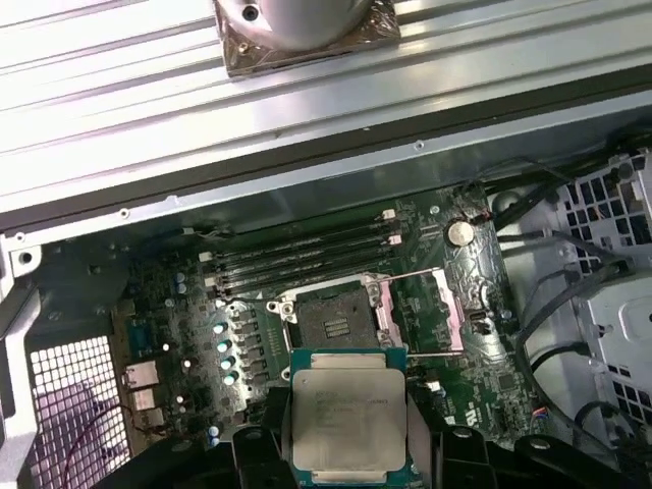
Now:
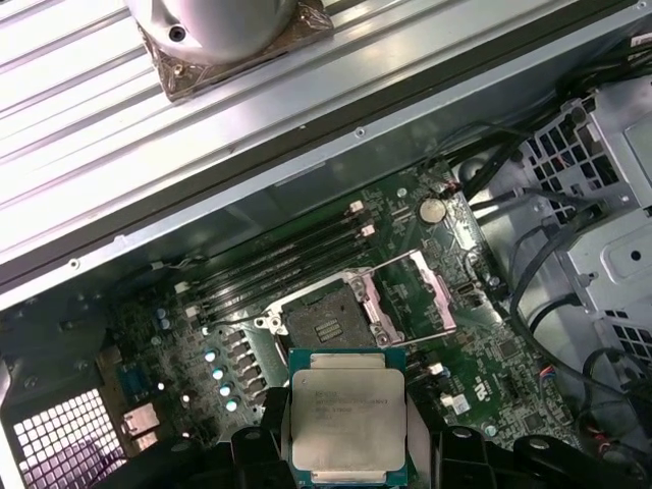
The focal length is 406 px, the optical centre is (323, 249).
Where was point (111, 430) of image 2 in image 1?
[112, 378]
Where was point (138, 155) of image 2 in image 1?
[187, 121]
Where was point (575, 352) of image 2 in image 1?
[570, 400]
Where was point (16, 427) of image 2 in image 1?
[33, 355]
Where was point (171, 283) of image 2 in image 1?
[195, 251]
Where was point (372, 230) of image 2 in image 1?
[399, 240]
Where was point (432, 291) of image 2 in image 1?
[445, 311]
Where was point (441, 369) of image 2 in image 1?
[438, 387]
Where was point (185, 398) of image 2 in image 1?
[186, 364]
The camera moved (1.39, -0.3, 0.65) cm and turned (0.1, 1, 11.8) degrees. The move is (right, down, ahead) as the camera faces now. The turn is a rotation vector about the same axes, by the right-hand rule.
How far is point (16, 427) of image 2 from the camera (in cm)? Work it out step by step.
Match in image 1: (33, 355)
Lens distortion: small
Corrected for the turn = (33, 355) rotated by (-0.1, -1, -11.8) degrees = (50, 416)
Parallax in x = 50 - 16 = 34 px
Pixels from centre = 50 - 323 = -273 px
Depth = (focal length * move right - pixels from centre * move ahead) / parallax = (406 * 1.39 - (-273) * 0.65) / 34 = (564.34 - (-177.45)) / 34 = 741.79 / 34 = 21.8 cm
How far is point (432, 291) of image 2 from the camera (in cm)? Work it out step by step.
Match in image 1: (445, 311)
Lens distortion: small
Corrected for the turn = (445, 311) rotated by (-0.1, -1, -11.8) degrees = (447, 286)
Parallax in x = 447 - 432 = 15 px
Pixels from centre = 447 - 323 = 124 px
Depth = (focal length * move right - pixels from centre * move ahead) / parallax = (406 * 1.39 - 124 * 0.65) / 15 = (564.34 - 80.6) / 15 = 483.74 / 15 = 32.2 cm
